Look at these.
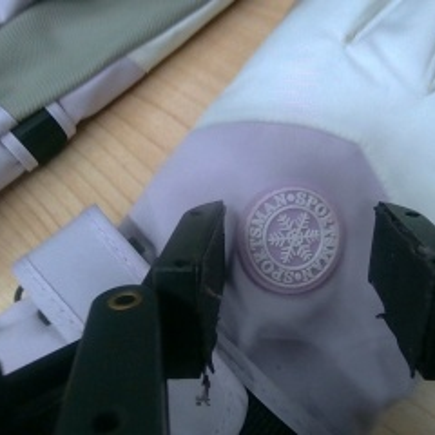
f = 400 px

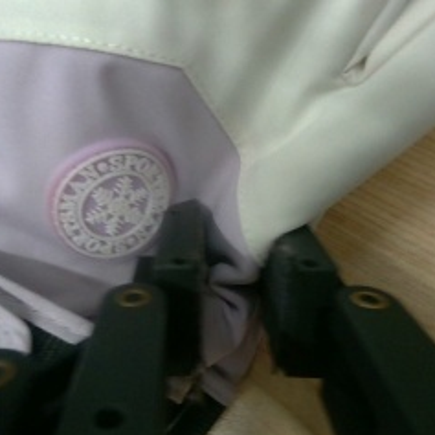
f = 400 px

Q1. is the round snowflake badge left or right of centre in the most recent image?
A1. Left.

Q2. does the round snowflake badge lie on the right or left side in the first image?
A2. Right.

